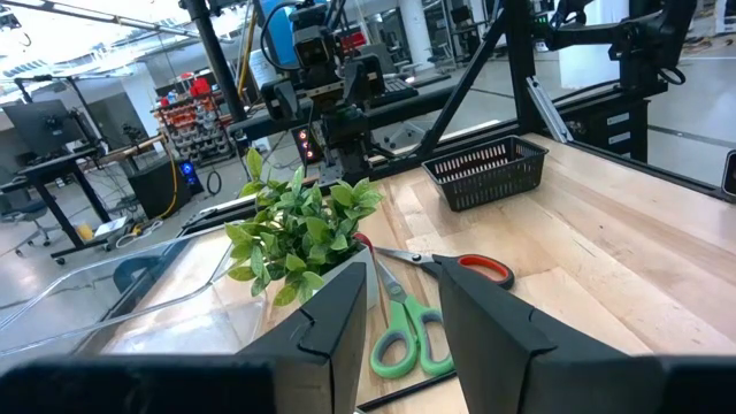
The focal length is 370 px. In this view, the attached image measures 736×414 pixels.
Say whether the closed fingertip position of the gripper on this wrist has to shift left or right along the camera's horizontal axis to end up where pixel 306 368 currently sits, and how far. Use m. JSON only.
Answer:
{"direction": "left", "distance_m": 0.018}

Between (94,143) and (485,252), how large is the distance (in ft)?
15.043

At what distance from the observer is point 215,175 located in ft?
17.138

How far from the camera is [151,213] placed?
4.299m

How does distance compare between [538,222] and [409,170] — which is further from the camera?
[409,170]

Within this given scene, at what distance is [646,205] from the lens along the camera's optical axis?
1.321 ft

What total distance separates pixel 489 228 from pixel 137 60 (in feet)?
16.930

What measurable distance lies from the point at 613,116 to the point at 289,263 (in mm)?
753

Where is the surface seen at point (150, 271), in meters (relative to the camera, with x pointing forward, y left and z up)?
(0.613, 0.367, -0.101)

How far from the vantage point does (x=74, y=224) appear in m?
4.120

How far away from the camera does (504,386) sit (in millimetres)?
67

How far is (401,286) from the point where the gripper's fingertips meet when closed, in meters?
0.286

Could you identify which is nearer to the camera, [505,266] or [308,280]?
[308,280]

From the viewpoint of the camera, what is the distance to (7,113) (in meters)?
3.248

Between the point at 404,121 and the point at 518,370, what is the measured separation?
1252mm

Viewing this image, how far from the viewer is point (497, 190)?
1.693 feet

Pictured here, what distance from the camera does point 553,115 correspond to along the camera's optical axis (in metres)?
0.684

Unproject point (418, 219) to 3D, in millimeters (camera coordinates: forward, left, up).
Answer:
(542, -68, -12)

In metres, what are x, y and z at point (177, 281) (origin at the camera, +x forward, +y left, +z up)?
(0.575, 0.301, -0.109)

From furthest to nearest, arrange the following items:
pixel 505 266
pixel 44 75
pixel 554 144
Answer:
pixel 44 75, pixel 554 144, pixel 505 266

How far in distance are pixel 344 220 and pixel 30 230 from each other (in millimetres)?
6004

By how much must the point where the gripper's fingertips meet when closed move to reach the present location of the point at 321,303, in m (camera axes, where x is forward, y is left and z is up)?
(-0.033, 0.020, 0.000)

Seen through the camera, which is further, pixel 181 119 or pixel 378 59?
pixel 181 119

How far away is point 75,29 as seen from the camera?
3935mm

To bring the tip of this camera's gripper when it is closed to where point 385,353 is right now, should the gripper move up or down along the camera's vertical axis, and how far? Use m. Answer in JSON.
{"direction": "down", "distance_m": 0.103}

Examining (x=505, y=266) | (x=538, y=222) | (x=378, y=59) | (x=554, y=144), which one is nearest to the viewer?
(x=505, y=266)

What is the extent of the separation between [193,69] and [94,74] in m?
1.033
